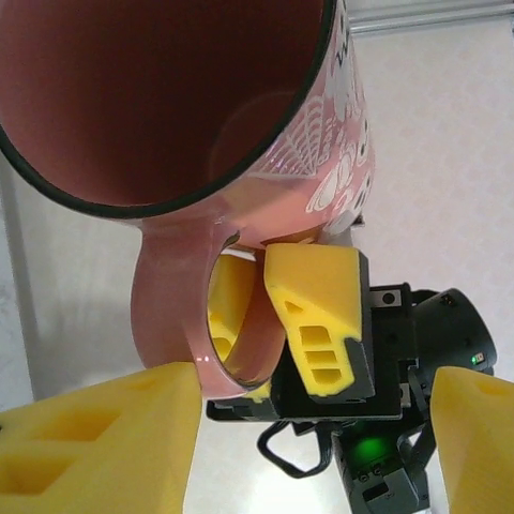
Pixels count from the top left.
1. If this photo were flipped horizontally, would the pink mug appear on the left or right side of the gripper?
right
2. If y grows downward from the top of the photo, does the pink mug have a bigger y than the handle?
no
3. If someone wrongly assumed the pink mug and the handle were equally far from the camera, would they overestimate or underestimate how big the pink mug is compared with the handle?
underestimate
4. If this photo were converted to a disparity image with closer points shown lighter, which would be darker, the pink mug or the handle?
the pink mug
